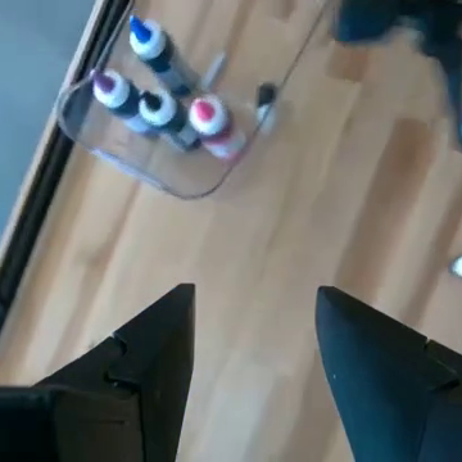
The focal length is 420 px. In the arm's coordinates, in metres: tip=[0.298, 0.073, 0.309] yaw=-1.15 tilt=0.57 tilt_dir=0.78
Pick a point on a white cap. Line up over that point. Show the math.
White cap: at (209, 111)
Going straight down, the gripper lands at: (305, 309)
Error right in the image ≈ -0.067 m
Error up in the image ≈ 0.157 m
Image right, in the arm's axes = (cos(yaw), sin(yaw)) = (cos(-1.15), sin(-1.15)) = (0.408, -0.913)
Image up, in the arm's axes = (-sin(yaw), cos(yaw)) = (0.913, 0.408)
Move = error right * image right + error up * image up = -0.067 * (0.408, -0.913) + 0.157 * (0.913, 0.408) = (0.116, 0.125) m
Goal = tip + move = (0.298, 0.073) + (0.116, 0.125) = (0.414, 0.198) m
Distance to move = sqrt(0.116^2 + 0.125^2) = 0.171 m
Lined up before moving (within 0.02 m)? 0.171 >= 0.02, so no
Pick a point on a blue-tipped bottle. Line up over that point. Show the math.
Blue-tipped bottle: at (152, 44)
Going straight down, the gripper lands at: (305, 309)
Error right in the image ≈ -0.118 m
Error up in the image ≈ 0.224 m
Image right, in the arm's axes = (cos(yaw), sin(yaw)) = (cos(-1.15), sin(-1.15)) = (0.408, -0.913)
Image up, in the arm's axes = (-sin(yaw), cos(yaw)) = (0.913, 0.408)
Move = error right * image right + error up * image up = -0.118 * (0.408, -0.913) + 0.224 * (0.913, 0.408) = (0.156, 0.199) m
Goal = tip + move = (0.298, 0.073) + (0.156, 0.199) = (0.454, 0.272) m
Distance to move = sqrt(0.156^2 + 0.199^2) = 0.253 m
Lined up before moving (within 0.02 m)? 0.253 >= 0.02, so no
